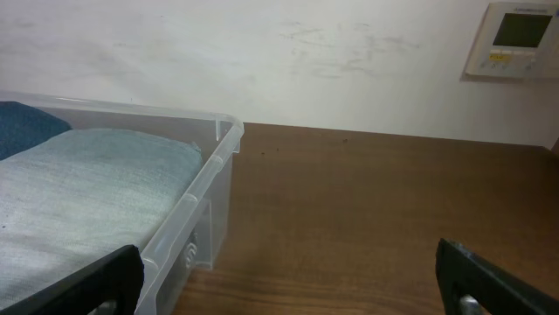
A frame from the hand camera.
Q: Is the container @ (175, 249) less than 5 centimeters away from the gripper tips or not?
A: no
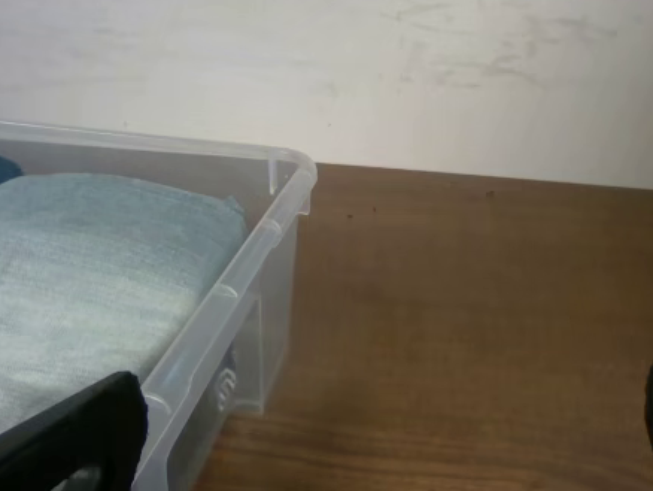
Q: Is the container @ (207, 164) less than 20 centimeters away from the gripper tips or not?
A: no
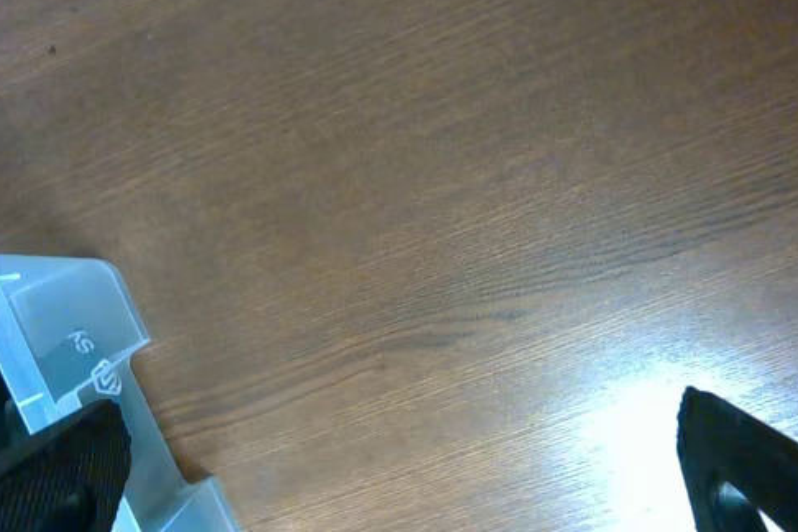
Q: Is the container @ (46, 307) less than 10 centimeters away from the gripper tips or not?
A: no
